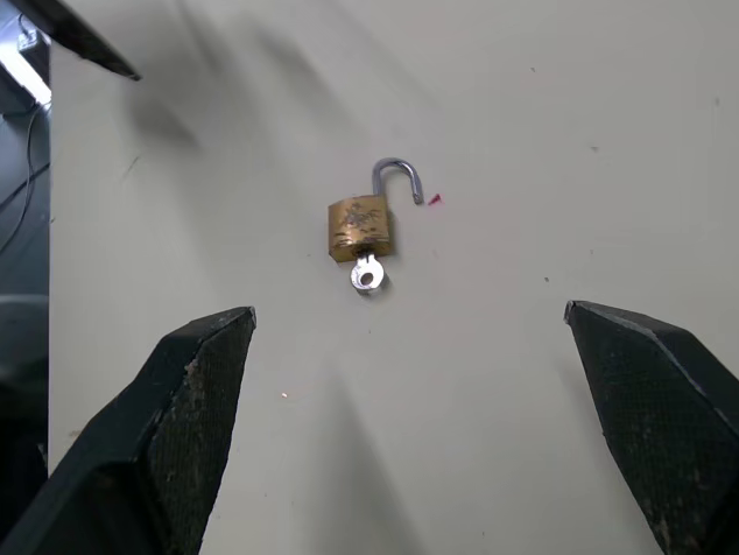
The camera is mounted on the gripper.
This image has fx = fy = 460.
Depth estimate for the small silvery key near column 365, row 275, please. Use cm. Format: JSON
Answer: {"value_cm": 17.3}
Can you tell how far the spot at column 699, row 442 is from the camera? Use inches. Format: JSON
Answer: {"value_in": 2.5}
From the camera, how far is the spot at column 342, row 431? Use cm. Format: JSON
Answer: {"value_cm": 14.6}
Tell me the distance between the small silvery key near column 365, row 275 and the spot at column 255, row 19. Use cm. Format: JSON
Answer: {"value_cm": 20.6}
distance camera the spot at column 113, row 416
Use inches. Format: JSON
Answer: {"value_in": 2.4}
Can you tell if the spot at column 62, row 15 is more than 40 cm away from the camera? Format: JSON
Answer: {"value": false}
